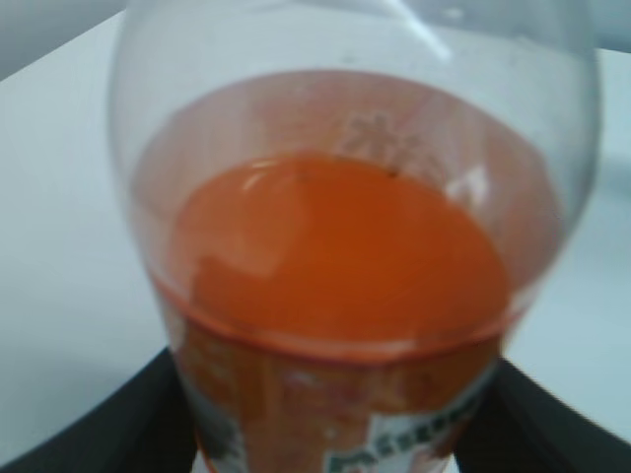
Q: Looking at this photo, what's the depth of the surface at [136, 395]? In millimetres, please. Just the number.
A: 87
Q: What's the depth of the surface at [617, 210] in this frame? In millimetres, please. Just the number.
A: 316
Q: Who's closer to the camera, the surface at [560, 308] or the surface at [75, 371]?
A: surface at [75, 371]
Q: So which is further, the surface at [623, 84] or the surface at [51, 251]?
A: surface at [623, 84]
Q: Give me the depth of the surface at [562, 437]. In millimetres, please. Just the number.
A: 74
